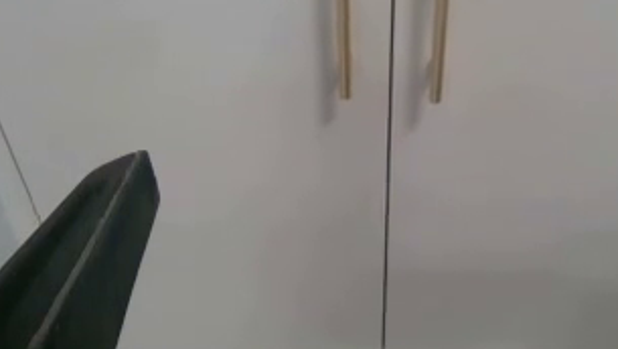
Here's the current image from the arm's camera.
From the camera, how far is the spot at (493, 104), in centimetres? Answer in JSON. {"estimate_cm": 61.9}
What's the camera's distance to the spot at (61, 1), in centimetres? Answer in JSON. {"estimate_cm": 60.9}
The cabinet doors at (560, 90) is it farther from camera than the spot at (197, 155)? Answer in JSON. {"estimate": false}
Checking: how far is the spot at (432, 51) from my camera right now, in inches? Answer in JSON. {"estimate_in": 22.1}
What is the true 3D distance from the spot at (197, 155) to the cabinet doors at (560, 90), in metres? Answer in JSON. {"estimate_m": 0.371}
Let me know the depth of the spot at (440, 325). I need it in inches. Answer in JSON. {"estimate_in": 32.9}
